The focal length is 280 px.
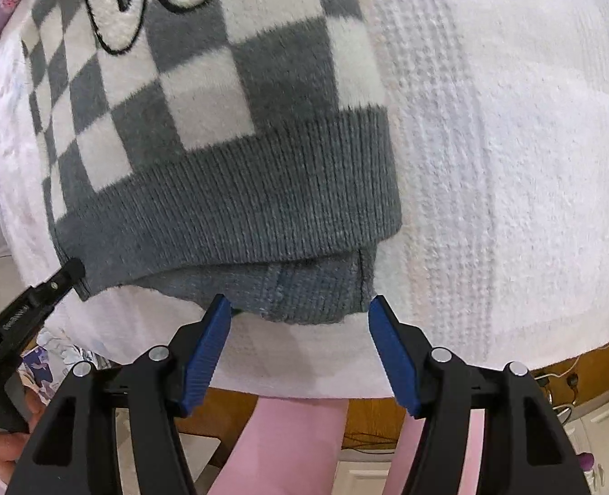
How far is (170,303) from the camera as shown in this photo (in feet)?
0.91

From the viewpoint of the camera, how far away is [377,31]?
140mm

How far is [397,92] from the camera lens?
0.507 ft

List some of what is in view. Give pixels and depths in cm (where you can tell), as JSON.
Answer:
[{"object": "grey-and-white checked sweater", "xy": [216, 125]}, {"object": "white towel-like cover", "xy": [501, 162], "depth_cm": 15.1}]

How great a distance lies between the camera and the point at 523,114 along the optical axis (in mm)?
133

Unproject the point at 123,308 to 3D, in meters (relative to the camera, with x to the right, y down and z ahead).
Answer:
(-0.241, 0.085, 0.314)

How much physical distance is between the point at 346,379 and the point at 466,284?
0.15 m

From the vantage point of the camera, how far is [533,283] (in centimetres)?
17.3

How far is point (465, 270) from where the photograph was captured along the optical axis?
186mm

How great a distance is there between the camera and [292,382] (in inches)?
10.82

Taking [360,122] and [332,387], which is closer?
[360,122]

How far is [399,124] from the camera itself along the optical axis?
16.2 centimetres

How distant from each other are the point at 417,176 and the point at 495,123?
70 mm

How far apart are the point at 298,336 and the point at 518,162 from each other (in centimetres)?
22.9

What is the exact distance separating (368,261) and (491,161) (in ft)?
0.37

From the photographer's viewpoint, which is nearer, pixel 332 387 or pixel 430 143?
pixel 430 143

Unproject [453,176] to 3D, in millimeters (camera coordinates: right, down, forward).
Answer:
(100, -46, 166)

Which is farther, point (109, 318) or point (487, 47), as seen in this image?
point (109, 318)
